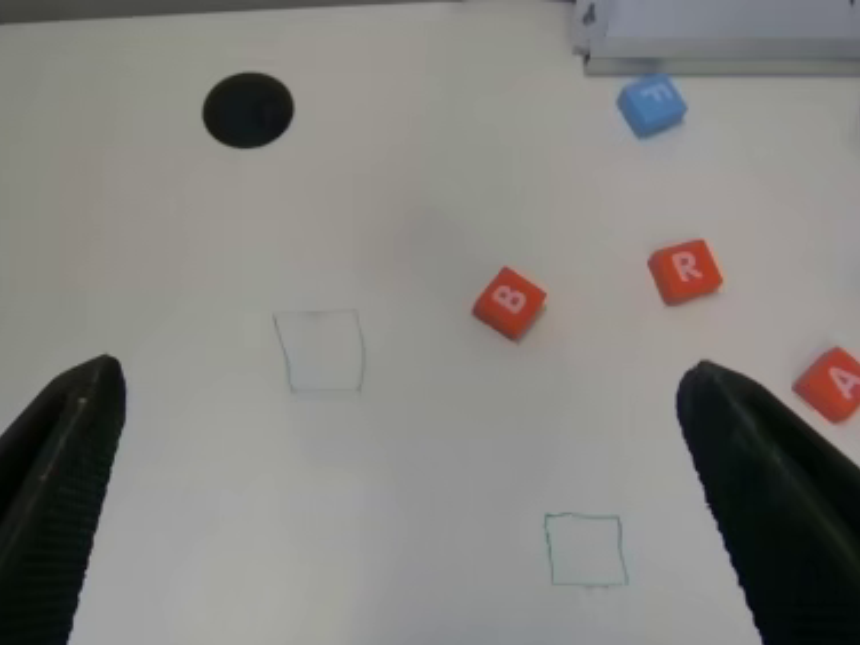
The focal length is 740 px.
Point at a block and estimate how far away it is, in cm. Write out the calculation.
Location: (835, 383)
Edges: (813, 362), (858, 407)
Span in the image = √((858 - 813)² + (407 - 362)²) = 64 px
Real span ≈ 3.3 cm
Distance = focal length · real span / span in the image = 740 · 3.3 / 64 = 38.2 cm
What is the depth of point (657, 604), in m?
0.382
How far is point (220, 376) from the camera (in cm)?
42.4
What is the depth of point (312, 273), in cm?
44.1
